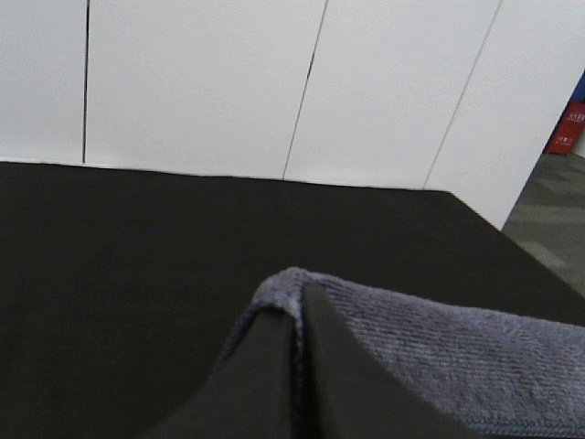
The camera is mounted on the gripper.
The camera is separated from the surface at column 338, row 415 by 6.4 cm.
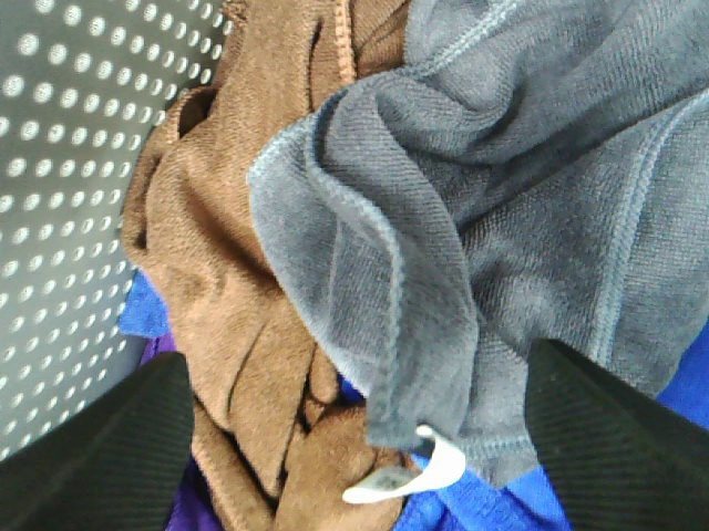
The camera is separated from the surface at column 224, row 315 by 19.7 cm.
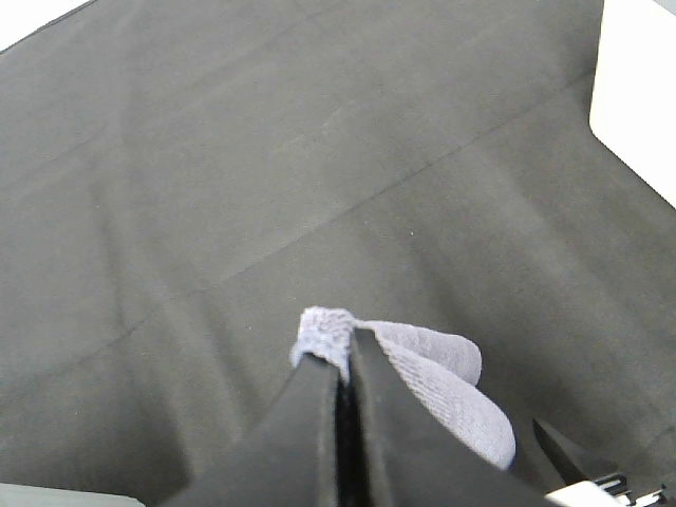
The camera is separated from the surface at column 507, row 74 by 58.3 cm.
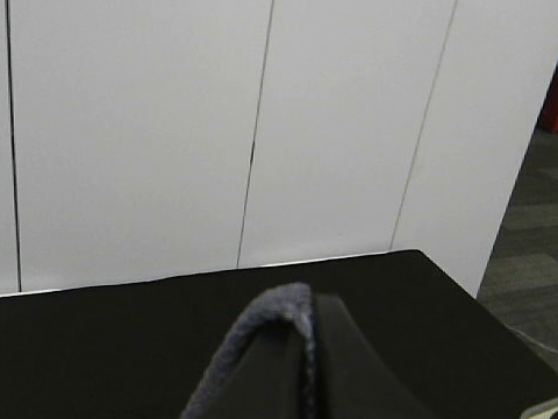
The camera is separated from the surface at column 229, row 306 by 106.6 cm.
